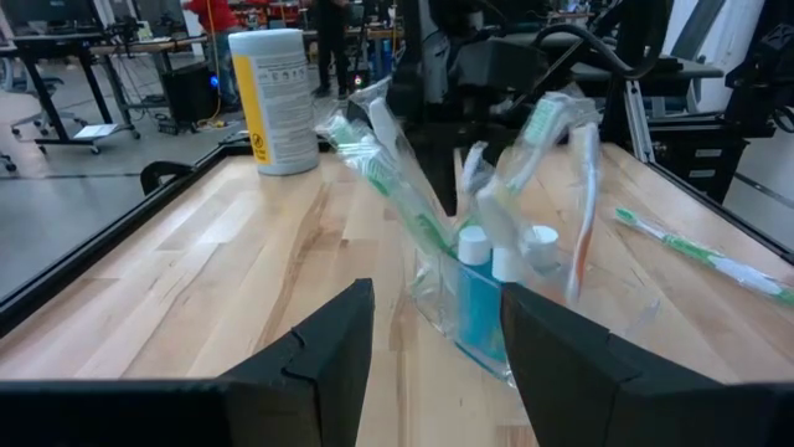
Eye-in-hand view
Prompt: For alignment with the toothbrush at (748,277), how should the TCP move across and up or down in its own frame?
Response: right 307 mm, down 111 mm

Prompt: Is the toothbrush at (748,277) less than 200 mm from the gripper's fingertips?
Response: no

